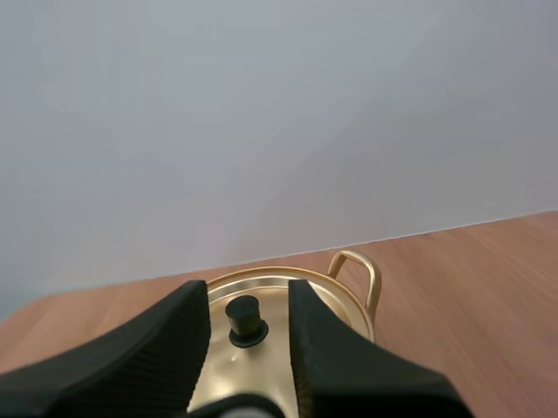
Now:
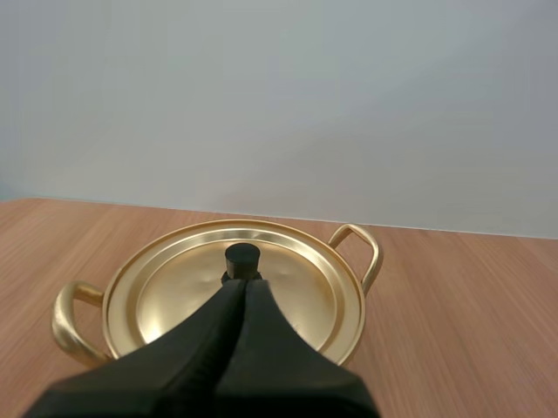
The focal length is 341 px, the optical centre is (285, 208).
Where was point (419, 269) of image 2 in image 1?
[431, 274]
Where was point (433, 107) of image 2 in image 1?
[399, 117]
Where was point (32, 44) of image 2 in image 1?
[21, 157]
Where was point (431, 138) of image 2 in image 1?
[406, 145]
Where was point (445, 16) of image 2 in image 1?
[383, 35]
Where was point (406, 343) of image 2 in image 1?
[433, 354]
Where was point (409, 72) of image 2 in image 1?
[366, 92]
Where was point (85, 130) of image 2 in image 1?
[83, 220]
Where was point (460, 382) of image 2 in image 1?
[497, 383]
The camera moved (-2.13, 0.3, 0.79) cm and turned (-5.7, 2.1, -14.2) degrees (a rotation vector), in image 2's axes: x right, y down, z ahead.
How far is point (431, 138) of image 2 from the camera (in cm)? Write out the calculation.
Same point in image 1: (406, 145)
Lens distortion: small
Without the rotation = (406, 145) rotated by (5.7, -2.1, 14.2) degrees = (410, 141)
Disparity in x = 410 - 431 = -21 px
Pixels from centre = 410 - 285 = 125 px
Depth = (focal length * move right - pixels from centre * move ahead) / disparity = (341 * (-2.13) - 125 * 0.79) / (-21) = (-726.33 - 98.75) / (-21) = -825.08 / (-21) = 39.3 cm
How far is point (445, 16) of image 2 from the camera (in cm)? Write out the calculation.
Same point in image 1: (383, 35)
Lens distortion: small
Without the rotation = (383, 35) rotated by (5.7, -2.1, 14.2) degrees = (420, 23)
Disparity in x = 420 - 445 = -25 px
Pixels from centre = 420 - 285 = 135 px
Depth = (focal length * move right - pixels from centre * move ahead) / disparity = (341 * (-2.13) - 135 * 0.79) / (-25) = (-726.33 - 106.65) / (-25) = -832.98 / (-25) = 33.3 cm
